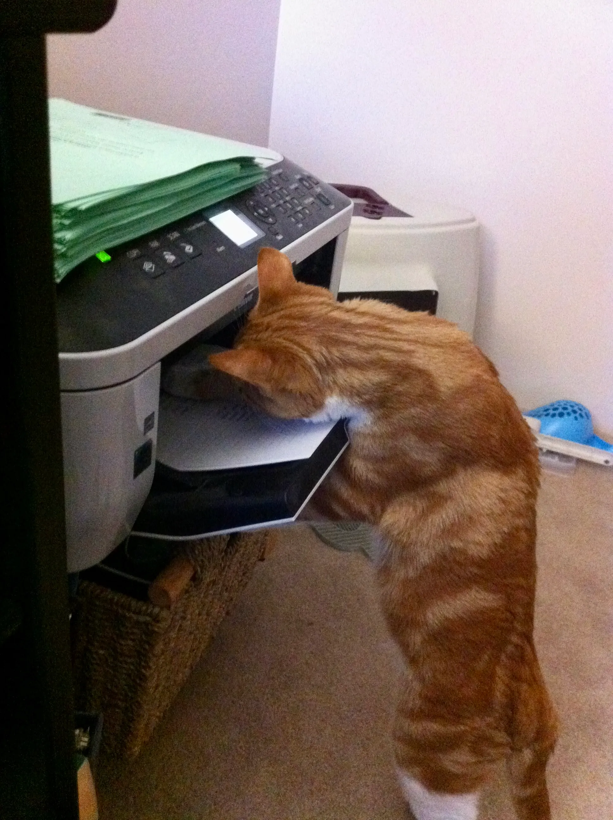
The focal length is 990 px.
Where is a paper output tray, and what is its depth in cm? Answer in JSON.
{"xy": [236, 495], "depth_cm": 94.9}
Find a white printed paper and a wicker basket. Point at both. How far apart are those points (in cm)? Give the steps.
White printed paper: at (230, 436), depth ≈ 102.6 cm
Wicker basket: at (153, 640), depth ≈ 109.4 cm
Difference in the image plane ≈ 24.4 cm
Depth difference = 109.4 − 102.6 = 6.8 cm
Straight-line distance = √(difference in the image plane² + depth difference²) = √(24.4² + 6.8²) = 25.3 cm
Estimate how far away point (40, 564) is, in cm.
73.4
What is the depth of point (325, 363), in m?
1.066
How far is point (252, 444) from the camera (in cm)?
101.7
